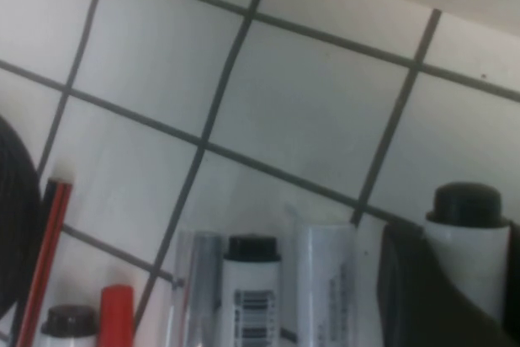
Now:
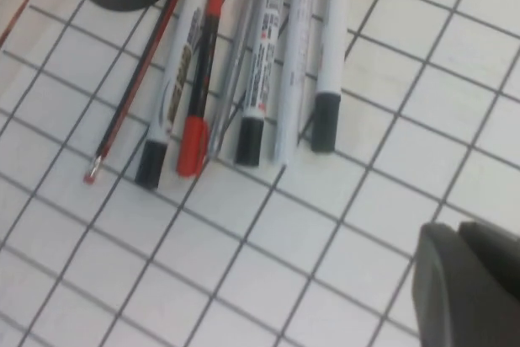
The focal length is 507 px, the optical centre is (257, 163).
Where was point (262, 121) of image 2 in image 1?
out of view
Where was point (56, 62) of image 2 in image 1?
out of view
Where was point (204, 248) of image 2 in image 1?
out of view
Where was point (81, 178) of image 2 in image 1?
out of view
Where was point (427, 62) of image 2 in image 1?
out of view
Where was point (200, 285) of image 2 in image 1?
out of view
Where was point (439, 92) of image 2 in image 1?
out of view
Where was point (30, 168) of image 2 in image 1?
out of view
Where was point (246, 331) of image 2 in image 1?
out of view
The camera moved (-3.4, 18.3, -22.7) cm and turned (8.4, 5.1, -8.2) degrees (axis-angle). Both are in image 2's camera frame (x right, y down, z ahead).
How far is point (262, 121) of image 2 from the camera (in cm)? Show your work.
Same point in image 1: out of view, so can't triangulate
Depth by eye ~ 33.3 cm
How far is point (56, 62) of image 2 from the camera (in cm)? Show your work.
Same point in image 1: out of view, so can't triangulate
Depth by eye ~ 37.5 cm
